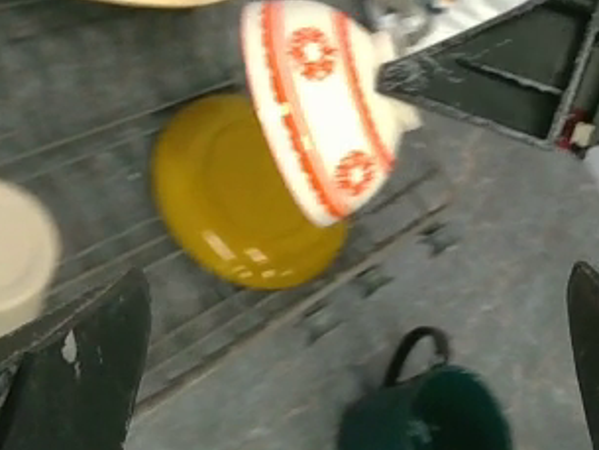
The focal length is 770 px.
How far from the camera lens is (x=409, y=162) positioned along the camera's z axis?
666 millimetres

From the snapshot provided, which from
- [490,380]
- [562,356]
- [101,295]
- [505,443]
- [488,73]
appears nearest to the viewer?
[101,295]

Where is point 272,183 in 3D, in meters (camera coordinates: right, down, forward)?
(-0.018, -0.029, 0.543)

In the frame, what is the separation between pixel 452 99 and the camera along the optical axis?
1.080ft

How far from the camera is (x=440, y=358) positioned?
1.673ft

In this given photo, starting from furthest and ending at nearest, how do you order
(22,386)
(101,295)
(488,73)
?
(488,73), (101,295), (22,386)

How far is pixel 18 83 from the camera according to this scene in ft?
1.667

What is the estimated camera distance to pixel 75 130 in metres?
0.516

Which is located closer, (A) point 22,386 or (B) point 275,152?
(A) point 22,386

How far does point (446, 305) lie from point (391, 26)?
24.9 cm

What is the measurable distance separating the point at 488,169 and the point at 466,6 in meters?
0.153

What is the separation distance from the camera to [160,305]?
50.0 cm

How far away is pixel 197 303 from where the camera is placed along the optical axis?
1.682 feet

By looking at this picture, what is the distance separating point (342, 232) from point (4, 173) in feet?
0.756

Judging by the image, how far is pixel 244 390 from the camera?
0.509m

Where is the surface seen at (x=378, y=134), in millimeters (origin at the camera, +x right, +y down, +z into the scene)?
(35, -40, 340)

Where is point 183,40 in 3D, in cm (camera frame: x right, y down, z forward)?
(-8.7, -14.1, 58.8)

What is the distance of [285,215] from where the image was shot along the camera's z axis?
538 mm

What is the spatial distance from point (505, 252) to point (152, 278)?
1.101 ft

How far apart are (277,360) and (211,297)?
0.207ft

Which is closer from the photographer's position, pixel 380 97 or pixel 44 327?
pixel 44 327

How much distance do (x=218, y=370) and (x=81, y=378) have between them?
15.57 inches

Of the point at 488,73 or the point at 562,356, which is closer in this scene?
the point at 488,73
